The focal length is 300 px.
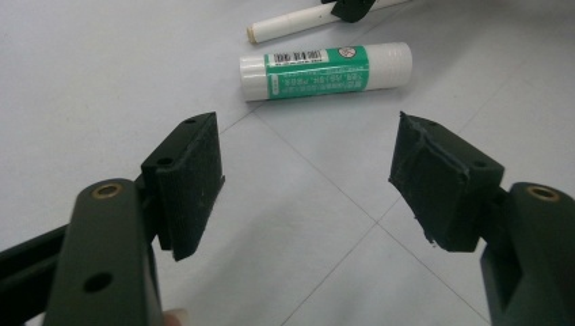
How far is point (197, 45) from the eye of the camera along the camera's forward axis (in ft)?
0.659

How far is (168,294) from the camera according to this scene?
124 mm

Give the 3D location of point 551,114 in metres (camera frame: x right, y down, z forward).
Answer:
(0.157, -0.029, 0.174)

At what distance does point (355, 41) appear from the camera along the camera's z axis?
205 mm

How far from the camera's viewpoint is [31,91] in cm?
17.8

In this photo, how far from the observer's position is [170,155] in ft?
0.263

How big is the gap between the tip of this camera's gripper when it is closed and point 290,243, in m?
0.050

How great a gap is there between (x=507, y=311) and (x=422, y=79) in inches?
6.18

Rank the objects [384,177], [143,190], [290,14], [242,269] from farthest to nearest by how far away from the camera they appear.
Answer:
[290,14], [384,177], [242,269], [143,190]

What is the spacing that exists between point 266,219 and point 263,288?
3.1 cm

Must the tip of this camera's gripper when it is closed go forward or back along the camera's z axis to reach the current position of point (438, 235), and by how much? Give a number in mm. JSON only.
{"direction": "back", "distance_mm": 25}

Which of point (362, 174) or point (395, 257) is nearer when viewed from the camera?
point (395, 257)

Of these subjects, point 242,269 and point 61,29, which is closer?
point 242,269

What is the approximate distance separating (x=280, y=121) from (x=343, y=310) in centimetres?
10.2

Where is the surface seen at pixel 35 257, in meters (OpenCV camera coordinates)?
(-0.057, 0.021, 0.066)

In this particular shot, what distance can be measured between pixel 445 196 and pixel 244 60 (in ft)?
0.405

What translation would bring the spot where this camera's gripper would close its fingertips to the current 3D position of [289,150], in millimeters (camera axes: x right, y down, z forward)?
(-4, -2, 53)

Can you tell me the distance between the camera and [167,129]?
166 millimetres

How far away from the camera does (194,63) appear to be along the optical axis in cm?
19.2

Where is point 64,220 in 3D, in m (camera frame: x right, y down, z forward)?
(-0.106, 0.027, 0.139)

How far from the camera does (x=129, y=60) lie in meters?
0.193

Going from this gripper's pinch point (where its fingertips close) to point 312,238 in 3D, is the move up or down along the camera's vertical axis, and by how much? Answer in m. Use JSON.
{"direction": "down", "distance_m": 0.040}

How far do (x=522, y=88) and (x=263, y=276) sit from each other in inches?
7.64

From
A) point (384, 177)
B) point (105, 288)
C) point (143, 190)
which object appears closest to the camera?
point (105, 288)

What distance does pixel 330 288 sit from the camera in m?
0.126

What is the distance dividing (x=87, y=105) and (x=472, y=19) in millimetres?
271

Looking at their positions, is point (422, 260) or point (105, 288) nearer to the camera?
point (105, 288)
